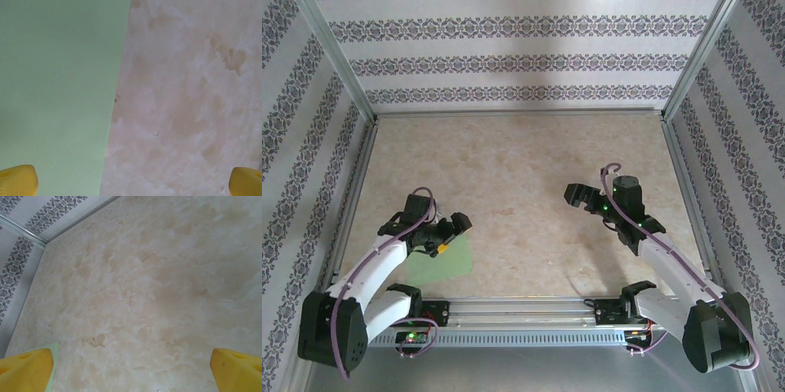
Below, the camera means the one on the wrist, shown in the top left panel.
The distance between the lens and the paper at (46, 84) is 112 mm.
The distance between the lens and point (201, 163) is 240 mm.
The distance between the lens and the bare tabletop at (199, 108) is 204 mm.
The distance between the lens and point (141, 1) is 132 mm.
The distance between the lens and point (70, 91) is 121 mm.
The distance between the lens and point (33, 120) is 113 mm.
